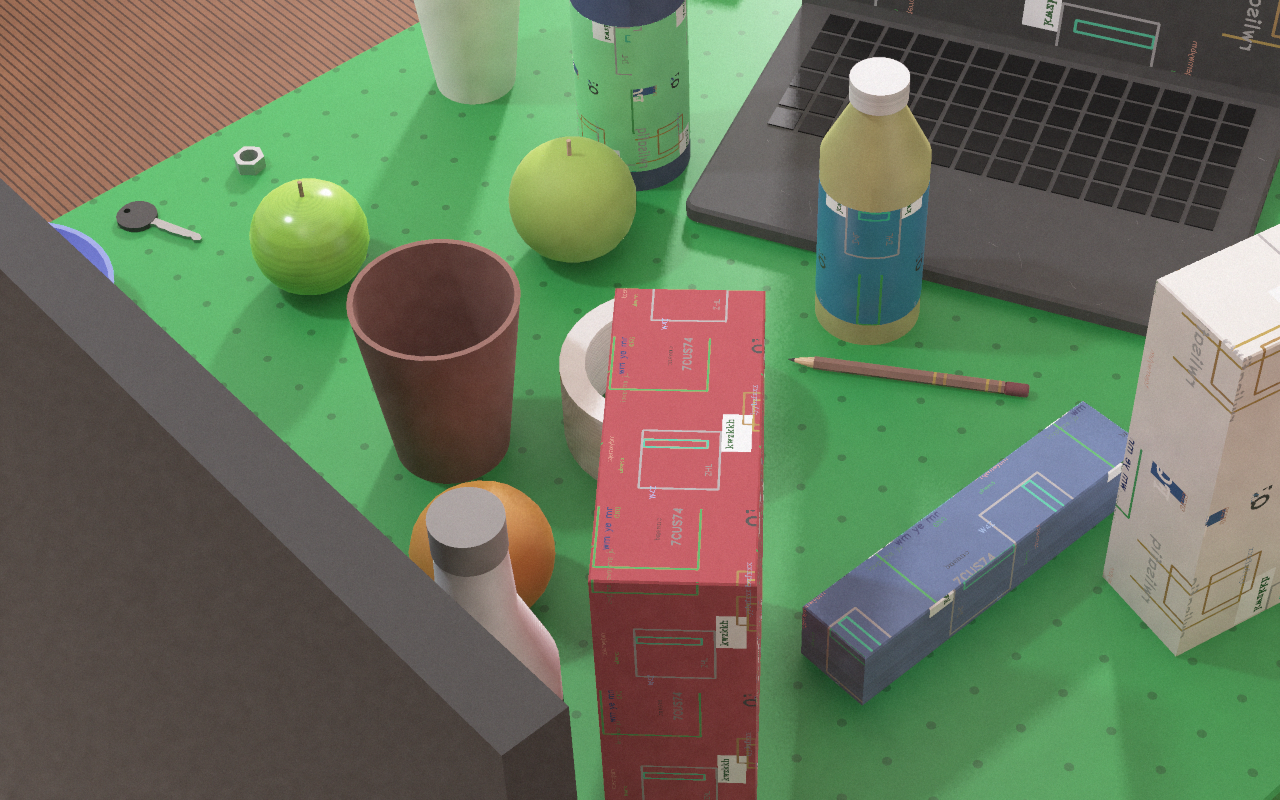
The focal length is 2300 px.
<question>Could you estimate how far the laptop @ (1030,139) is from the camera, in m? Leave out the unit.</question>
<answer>1.33</answer>
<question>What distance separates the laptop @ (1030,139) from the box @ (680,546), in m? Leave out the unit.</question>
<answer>0.54</answer>
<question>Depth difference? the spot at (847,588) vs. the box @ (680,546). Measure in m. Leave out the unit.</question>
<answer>0.20</answer>
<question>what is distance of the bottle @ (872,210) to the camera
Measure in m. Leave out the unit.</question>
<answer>1.17</answer>
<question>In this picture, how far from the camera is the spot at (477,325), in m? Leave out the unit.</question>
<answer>1.18</answer>
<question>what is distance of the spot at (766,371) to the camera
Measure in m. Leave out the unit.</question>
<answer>1.23</answer>
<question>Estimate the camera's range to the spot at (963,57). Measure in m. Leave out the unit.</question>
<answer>1.38</answer>
